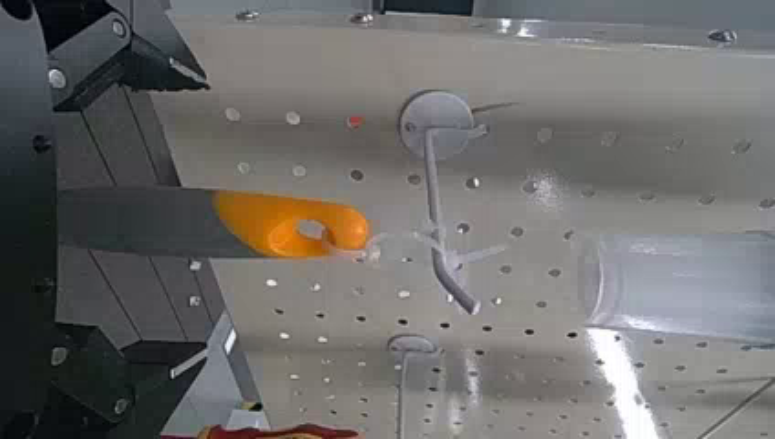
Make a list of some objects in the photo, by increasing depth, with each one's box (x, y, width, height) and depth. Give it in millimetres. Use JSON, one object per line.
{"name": "clear plastic cylinder", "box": [579, 232, 196, 110], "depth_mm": 108}
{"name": "metal pegboard hook", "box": [398, 91, 90, 224], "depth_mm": 178}
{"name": "metal pegboard hook", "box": [388, 335, 54, 104], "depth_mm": 291}

